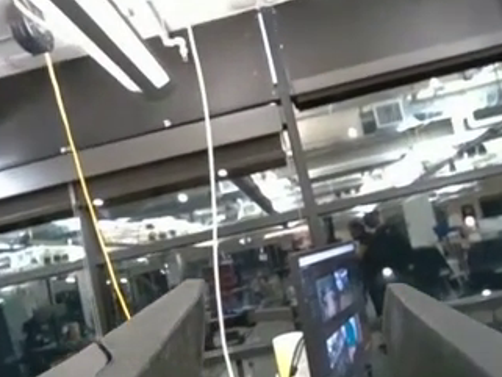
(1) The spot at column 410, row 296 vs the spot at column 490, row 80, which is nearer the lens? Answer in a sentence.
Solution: The spot at column 410, row 296 is closest.
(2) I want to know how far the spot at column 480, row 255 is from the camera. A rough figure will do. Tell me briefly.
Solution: Estimated at 3.6 m.
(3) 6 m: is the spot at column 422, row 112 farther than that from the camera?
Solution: No
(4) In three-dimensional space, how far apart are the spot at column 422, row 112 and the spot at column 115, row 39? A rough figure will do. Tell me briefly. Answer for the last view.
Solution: Close to 2.6 m.
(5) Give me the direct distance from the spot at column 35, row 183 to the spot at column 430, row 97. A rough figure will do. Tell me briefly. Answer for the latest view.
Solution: About 2.9 m, straight-line.
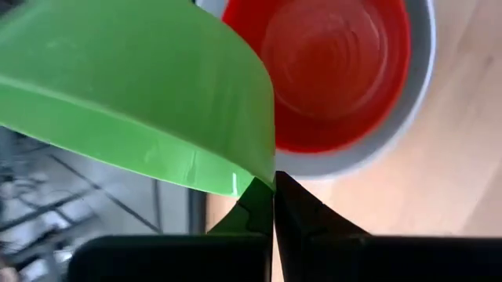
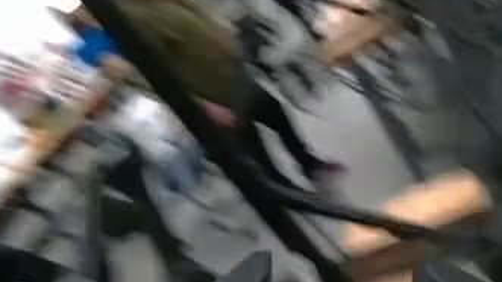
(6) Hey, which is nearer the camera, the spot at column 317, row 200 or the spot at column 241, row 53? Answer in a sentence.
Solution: The nearer one is the spot at column 317, row 200.
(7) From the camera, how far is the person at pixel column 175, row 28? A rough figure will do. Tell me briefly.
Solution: Maybe 2.0 m.
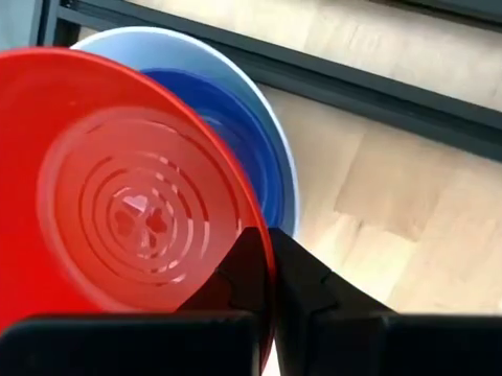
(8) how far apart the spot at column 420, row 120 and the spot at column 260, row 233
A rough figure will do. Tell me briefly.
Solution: 0.1 m
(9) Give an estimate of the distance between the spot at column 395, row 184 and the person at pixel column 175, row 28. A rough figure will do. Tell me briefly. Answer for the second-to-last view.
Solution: 1.2 m or so.
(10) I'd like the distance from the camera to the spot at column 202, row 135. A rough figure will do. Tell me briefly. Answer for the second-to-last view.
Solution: Roughly 0.7 m.
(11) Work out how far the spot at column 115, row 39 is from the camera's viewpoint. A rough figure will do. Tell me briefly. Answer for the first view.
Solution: Approximately 1.8 m.
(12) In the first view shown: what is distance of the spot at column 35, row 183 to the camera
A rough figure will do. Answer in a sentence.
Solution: Its depth is about 3.5 m.
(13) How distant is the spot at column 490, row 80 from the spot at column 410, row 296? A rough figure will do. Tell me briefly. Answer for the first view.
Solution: roughly 4.0 m
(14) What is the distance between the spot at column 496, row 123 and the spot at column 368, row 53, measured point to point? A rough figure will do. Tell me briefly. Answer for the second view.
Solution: Estimated: 0.1 m.
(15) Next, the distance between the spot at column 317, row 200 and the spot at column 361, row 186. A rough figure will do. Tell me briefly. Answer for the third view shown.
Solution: Approximately 1.8 m.
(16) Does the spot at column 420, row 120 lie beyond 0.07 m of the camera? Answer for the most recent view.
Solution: Yes
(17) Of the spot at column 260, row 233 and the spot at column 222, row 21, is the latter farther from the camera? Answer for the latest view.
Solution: Yes
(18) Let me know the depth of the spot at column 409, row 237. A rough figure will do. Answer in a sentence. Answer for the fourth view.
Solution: The spot at column 409, row 237 sits about 0.2 m away.
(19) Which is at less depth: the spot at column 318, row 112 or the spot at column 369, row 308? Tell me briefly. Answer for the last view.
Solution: The spot at column 369, row 308, it seems.
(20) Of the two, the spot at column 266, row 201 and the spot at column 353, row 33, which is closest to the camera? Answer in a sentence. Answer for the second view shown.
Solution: The spot at column 266, row 201 is the nearer one.
